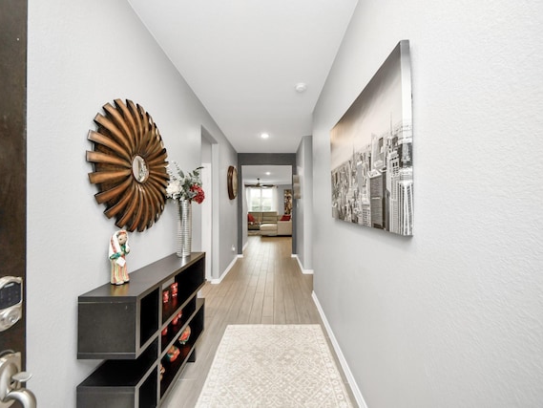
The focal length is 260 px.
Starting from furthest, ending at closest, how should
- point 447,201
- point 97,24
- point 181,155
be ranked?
point 181,155, point 97,24, point 447,201

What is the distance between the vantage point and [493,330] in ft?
2.13

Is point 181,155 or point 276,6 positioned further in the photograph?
point 181,155

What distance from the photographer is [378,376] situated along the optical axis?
1.38 meters

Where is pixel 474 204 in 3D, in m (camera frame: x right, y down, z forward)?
(0.56, 0.00, 0.71)

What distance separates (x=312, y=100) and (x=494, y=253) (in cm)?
300

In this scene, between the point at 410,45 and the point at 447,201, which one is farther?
the point at 410,45

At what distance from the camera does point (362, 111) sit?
150cm

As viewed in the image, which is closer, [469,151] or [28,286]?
[469,151]

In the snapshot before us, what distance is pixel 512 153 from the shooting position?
1.93 ft

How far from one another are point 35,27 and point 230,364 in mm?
2341

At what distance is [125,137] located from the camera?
5.18 feet

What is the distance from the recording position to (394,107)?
108cm

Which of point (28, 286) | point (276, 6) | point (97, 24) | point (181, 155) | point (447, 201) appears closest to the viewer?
point (447, 201)

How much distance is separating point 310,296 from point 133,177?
2.86 metres

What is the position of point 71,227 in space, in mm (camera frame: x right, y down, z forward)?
(-911, 108, 1229)

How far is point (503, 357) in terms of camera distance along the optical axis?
63 centimetres

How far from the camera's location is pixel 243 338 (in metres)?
2.54

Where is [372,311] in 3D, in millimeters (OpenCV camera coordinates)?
(565, 601, 1457)

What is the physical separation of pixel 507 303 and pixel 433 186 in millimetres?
405

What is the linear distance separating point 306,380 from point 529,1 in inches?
87.4

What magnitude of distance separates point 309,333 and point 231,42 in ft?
8.89

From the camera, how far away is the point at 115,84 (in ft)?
5.17
